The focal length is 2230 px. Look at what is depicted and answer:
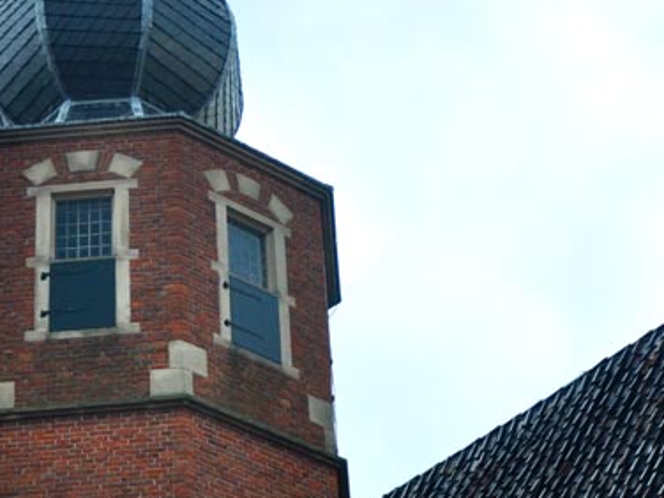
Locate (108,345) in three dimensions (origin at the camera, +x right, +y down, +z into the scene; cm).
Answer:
(-197, 85, 1961)

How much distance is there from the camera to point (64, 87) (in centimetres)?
2261

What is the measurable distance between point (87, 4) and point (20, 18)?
2.36 feet

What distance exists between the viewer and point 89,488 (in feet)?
61.6

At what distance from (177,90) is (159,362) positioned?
419 centimetres

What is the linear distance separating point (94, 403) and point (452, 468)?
21.0 ft

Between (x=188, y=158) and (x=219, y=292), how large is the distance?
1409 millimetres

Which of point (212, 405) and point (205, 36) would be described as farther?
point (205, 36)

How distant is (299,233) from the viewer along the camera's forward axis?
21.7 m

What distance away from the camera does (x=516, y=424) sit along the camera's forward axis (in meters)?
24.1

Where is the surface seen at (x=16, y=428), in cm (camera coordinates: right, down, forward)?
(-272, 154, 1916)

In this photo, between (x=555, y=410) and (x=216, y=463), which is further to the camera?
(x=555, y=410)

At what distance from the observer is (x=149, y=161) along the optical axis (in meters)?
20.9

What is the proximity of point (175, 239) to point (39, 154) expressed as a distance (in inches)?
65.3

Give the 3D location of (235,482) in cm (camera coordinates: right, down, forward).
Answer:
(-83, 203, 1928)

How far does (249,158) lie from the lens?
2160cm

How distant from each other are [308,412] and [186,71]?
14.2 ft

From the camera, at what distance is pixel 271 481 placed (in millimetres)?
19671

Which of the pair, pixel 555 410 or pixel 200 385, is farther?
pixel 555 410

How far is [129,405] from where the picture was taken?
62.9ft

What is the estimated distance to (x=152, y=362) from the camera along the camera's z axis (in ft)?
64.0
